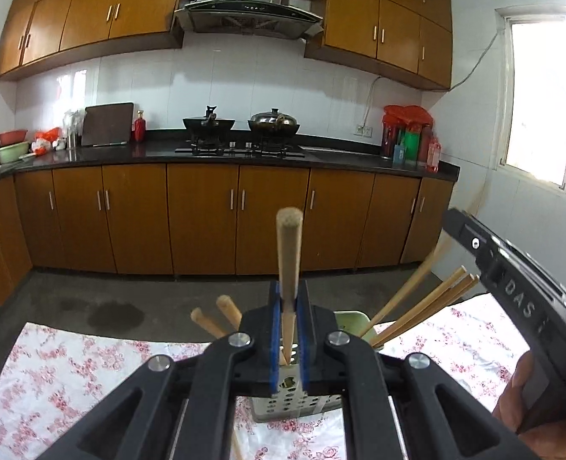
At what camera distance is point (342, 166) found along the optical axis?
138.6 centimetres

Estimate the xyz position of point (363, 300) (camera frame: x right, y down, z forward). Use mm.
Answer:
(486, 426, 1480)

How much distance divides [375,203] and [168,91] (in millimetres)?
1569

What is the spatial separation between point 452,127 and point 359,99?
0.770 m

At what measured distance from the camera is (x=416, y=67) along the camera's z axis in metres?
1.397

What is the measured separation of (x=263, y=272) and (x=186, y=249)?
0.479m

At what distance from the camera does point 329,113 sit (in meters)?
1.791

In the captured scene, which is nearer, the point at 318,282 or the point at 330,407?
the point at 330,407

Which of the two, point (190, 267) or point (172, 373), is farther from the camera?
point (190, 267)

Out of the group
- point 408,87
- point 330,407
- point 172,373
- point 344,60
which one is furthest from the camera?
point 408,87

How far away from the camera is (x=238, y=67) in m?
1.525

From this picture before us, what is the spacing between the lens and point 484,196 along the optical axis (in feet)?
4.475

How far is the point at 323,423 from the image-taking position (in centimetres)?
26.7

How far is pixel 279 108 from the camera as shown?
1707 millimetres

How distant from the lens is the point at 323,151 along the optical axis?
5.657 ft

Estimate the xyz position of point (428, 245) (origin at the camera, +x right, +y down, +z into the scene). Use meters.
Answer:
(1.123, 0.123, 1.786)

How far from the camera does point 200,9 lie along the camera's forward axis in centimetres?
97.3

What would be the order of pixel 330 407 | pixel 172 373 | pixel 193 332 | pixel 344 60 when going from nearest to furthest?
pixel 172 373
pixel 330 407
pixel 193 332
pixel 344 60

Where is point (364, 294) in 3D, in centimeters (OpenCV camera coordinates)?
(50.8, 40.4, 154.6)

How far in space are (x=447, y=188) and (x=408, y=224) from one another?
427 millimetres

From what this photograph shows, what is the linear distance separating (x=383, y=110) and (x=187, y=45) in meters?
1.586

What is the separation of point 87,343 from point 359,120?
6.842 feet

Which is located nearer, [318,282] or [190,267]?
[190,267]
